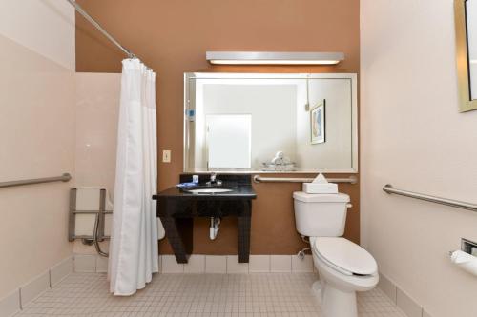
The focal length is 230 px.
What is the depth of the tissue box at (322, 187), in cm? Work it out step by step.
Opposite edges: (302, 188), (338, 188)
Real span ≈ 27.3 cm
Span in the image = 338 - 302 = 36 px
Depth = focal length · real span / span in the image = 230 · 27.3 / 36 = 174.4 cm
